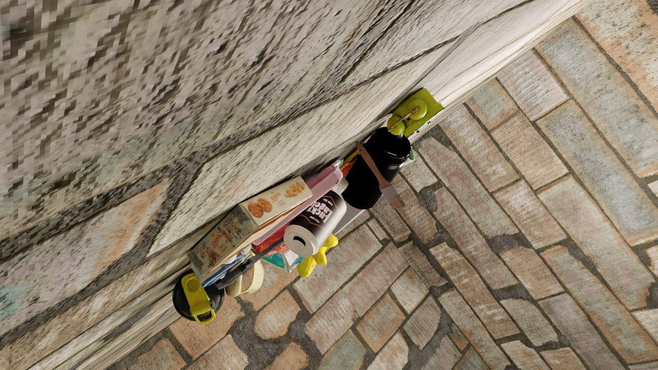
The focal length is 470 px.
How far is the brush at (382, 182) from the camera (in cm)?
85.0
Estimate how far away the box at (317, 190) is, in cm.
86.8
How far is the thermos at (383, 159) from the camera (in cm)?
95.5
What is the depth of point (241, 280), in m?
0.963
